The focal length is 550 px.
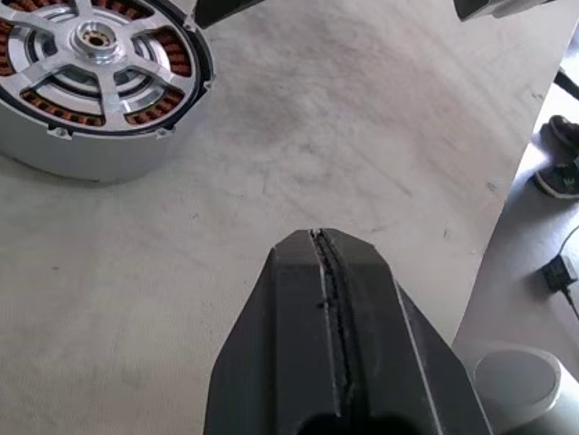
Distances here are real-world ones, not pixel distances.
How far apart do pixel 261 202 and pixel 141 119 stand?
0.197ft

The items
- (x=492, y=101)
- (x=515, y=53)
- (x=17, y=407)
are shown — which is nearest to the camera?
(x=17, y=407)

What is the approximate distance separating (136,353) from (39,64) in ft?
0.353

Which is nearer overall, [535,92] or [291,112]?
[291,112]

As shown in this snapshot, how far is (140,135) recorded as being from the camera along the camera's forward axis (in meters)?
0.191

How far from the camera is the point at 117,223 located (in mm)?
193

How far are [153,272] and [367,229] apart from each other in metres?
0.102

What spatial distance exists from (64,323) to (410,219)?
16.3 centimetres

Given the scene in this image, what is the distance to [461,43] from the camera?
1.266ft

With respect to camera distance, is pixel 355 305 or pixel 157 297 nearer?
pixel 355 305

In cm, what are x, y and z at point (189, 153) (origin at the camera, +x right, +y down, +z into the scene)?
(-4.2, -2.7, 22.4)

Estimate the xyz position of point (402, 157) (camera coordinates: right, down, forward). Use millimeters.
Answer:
(58, -32, 286)

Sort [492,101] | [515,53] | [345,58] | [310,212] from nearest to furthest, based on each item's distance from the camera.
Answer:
[310,212]
[345,58]
[492,101]
[515,53]

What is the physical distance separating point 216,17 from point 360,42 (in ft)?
0.460

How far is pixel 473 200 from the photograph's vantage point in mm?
293

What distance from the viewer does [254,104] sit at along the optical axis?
0.843ft

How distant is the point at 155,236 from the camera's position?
0.197 meters

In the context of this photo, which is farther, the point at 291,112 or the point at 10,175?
the point at 291,112

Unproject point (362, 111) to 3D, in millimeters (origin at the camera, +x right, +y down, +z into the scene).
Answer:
(38, -57, 291)

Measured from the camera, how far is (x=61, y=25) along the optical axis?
0.201 meters

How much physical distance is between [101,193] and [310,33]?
16.9 cm

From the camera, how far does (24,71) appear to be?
0.600 feet

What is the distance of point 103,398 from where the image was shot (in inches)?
6.29
